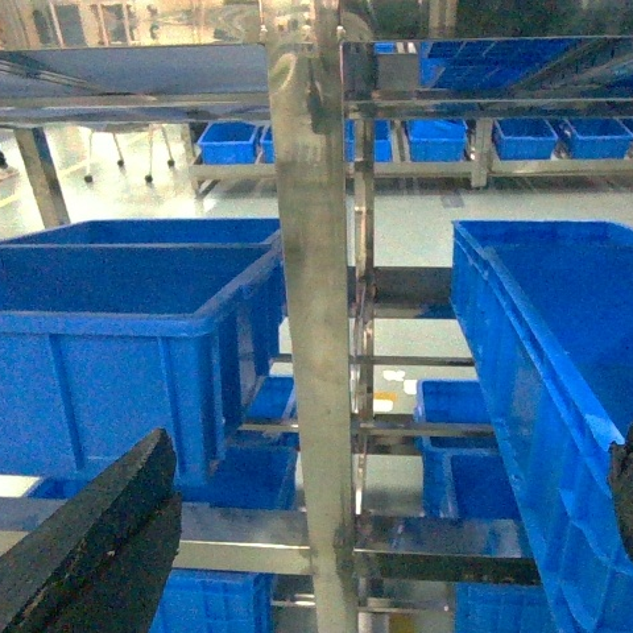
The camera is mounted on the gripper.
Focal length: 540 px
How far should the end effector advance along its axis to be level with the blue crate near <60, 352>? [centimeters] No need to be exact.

About 31cm along the axis.

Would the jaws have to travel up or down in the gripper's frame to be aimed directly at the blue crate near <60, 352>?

Shift down.

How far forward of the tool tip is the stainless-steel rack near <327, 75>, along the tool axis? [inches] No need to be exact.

Roughly 8in ahead of the tips.

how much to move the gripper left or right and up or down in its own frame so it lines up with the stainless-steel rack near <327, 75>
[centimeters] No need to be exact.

The gripper should go 2cm left and 4cm up.

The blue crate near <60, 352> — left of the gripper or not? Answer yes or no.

yes

